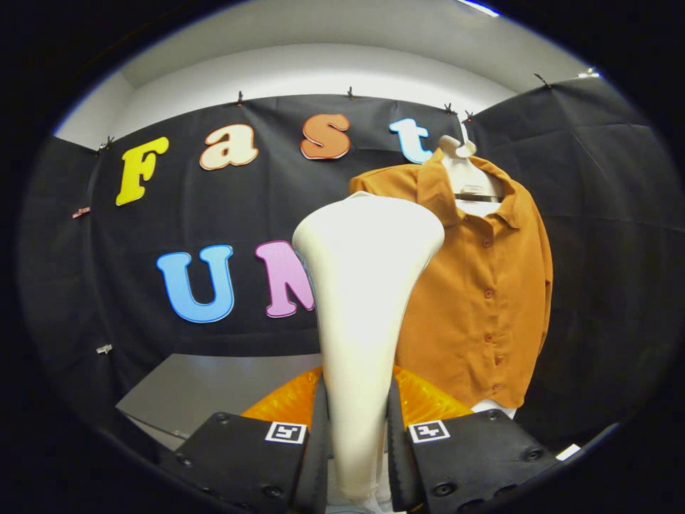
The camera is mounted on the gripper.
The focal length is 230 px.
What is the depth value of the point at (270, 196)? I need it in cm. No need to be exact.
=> Roughly 81cm
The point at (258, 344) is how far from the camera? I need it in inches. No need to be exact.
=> Roughly 32in
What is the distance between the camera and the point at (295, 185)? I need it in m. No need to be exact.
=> Roughly 0.83m
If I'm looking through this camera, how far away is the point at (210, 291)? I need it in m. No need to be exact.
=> Roughly 0.77m
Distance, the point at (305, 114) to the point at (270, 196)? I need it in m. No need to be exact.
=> Roughly 0.46m
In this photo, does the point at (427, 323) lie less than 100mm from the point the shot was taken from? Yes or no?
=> No
